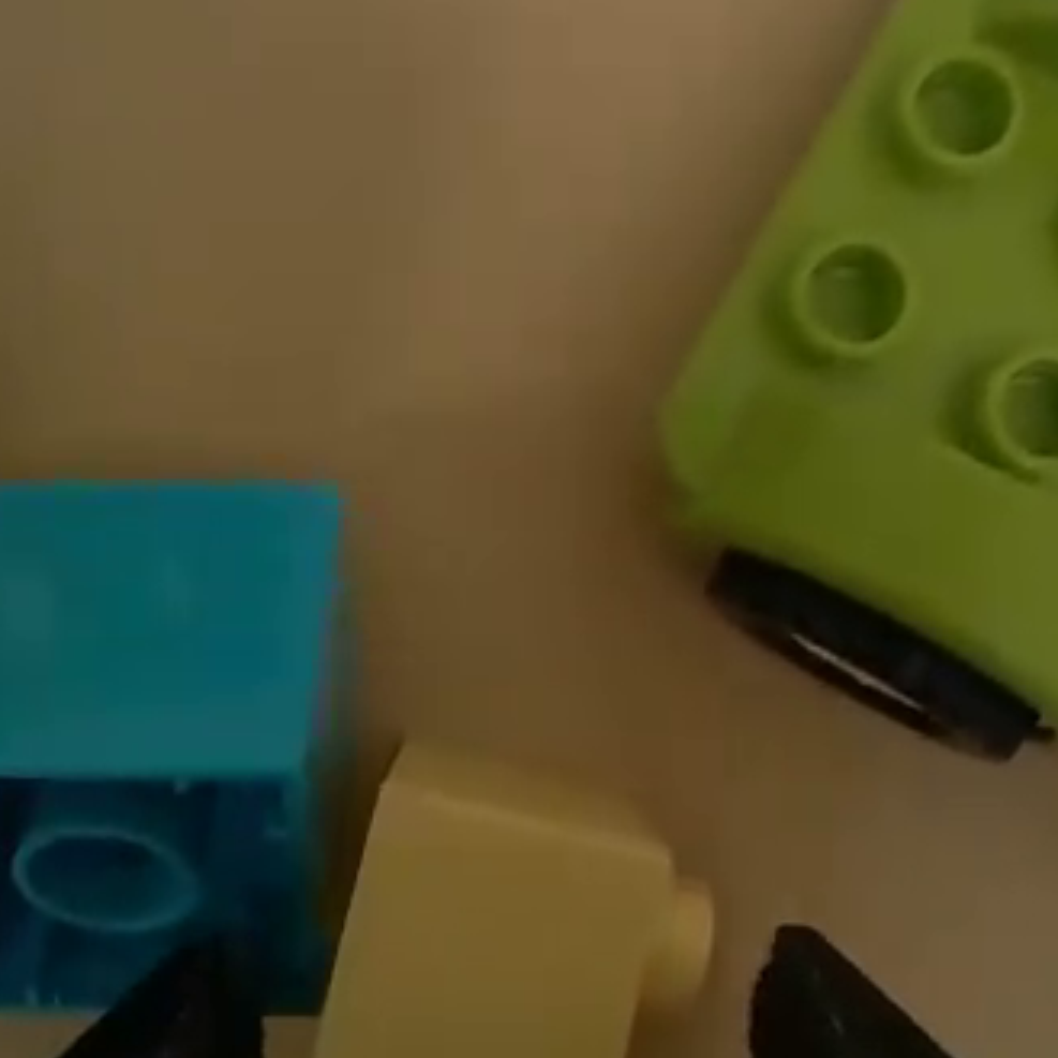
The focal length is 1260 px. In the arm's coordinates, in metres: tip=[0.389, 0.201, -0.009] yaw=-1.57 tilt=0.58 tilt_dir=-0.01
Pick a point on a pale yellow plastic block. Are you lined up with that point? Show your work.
Pale yellow plastic block: pixel (471, 1033)
Spot straight below the gripper: (500, 998)
Offset right in the image: about -0.002 m
Offset up in the image: about 0.001 m
Image right, in the arm's axes = (cos(yaw), sin(yaw)) = (cos(-1.57), sin(-1.57)) = (0.001, -1.000)
Image up, in the arm's axes = (-sin(yaw), cos(yaw)) = (1.000, 0.001)
Move = offset right * image right + offset up * image up = -0.002 * (0.001, -1.000) + 0.001 * (1.000, 0.001) = (0.001, 0.002) m
Target = tip + move = (0.389, 0.201) + (0.001, 0.002) = (0.390, 0.203) m
Distance to move = sqrt(0.001^2 + 0.002^2) = 0.002 m
Lined up (within 0.02 m)? 0.002 < 0.02, so yes
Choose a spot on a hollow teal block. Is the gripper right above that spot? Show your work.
Hollow teal block: pixel (107, 612)
Spot straight below the gripper: (500, 998)
Offset right in the image: about -0.029 m
Offset up in the image: about 0.029 m
Image right, in the arm's axes = (cos(yaw), sin(yaw)) = (cos(-1.57), sin(-1.57)) = (0.001, -1.000)
Image up, in the arm's axes = (-sin(yaw), cos(yaw)) = (1.000, 0.001)
Move = offset right * image right + offset up * image up = -0.029 * (0.001, -1.000) + 0.029 * (1.000, 0.001) = (0.029, 0.029) m
Target = tip + move = (0.389, 0.201) + (0.029, 0.029) = (0.418, 0.230) m
Distance to move = sqrt(0.029^2 + 0.029^2) = 0.041 m
Lined up (within 0.02 m)? 0.041 >= 0.02, so no
